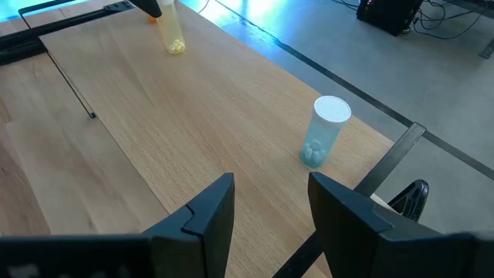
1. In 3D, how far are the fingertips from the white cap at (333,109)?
3.6 in
